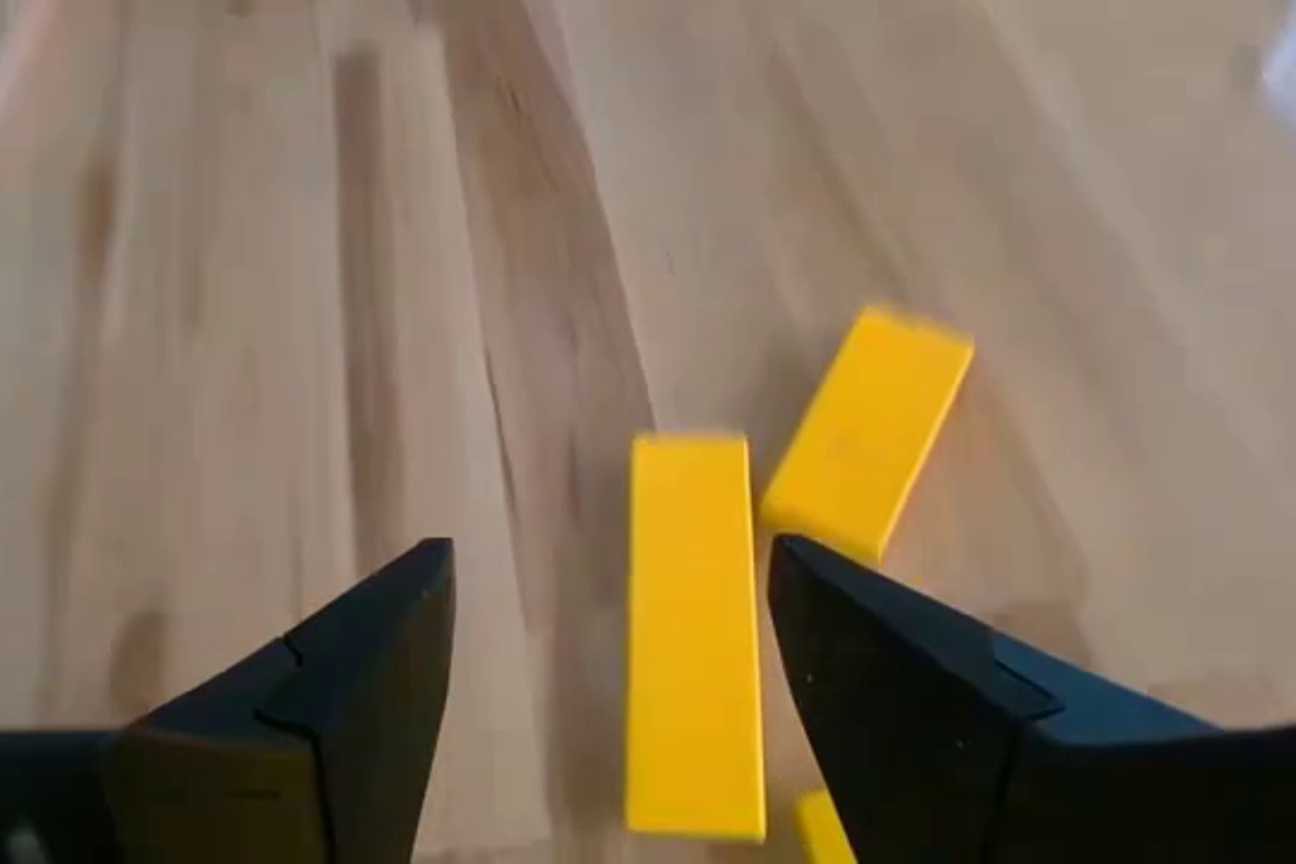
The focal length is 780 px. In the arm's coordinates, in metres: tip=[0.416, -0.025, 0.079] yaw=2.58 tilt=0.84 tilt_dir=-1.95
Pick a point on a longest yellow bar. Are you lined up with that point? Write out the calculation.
Longest yellow bar: pixel (692, 630)
Going straight down, the gripper lands at: (660, 659)
Error right in the picture ≈ 0.007 m
Error up in the picture ≈ 0.006 m
Picture right, in the arm's axes = (cos(yaw), sin(yaw)) = (cos(2.58), sin(2.58)) = (-0.846, 0.533)
Picture up, in the arm's axes = (-sin(yaw), cos(yaw)) = (-0.533, -0.846)
Move = error right × picture right + error up × picture up = 0.007 × (-0.846, 0.533) + 0.006 × (-0.533, -0.846) = (-0.009, -0.001) m
New position = tip + move = (0.416, -0.025) + (-0.009, -0.001) = (0.407, -0.026) m
Distance to move = √((-0.009)² + (-0.001)²) = 0.009 m
Lined up (within 0.02 m)? 0.009 < 0.02, so yes
